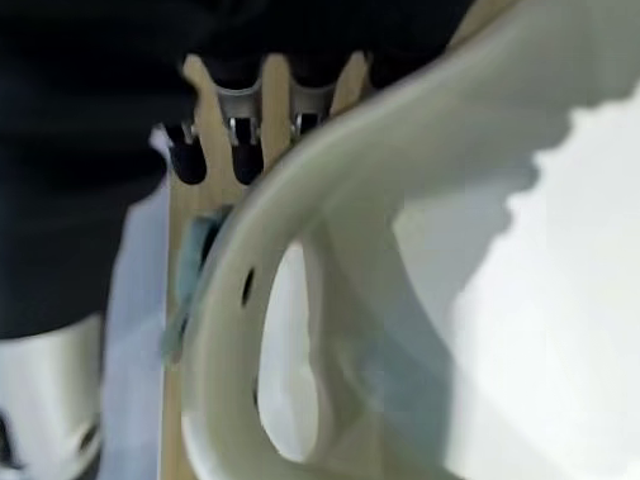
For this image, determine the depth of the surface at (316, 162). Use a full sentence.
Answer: Judging by eye, the surface at (316, 162) is 3.9 inches from the camera.
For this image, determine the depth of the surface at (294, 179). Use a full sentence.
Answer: Judging by eye, the surface at (294, 179) is 3.9 inches from the camera.
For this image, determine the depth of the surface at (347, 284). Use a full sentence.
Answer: Judging by eye, the surface at (347, 284) is 5.1 inches from the camera.
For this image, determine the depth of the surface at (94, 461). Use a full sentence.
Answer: Judging by eye, the surface at (94, 461) is 3.0 inches from the camera.
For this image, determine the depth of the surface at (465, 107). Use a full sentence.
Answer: Judging by eye, the surface at (465, 107) is 4.2 inches from the camera.
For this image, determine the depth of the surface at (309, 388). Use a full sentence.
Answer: Judging by eye, the surface at (309, 388) is 5.5 inches from the camera.
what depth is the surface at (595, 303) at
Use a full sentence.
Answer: The distance between the camera and the surface at (595, 303) comes out to 4.5 inches.
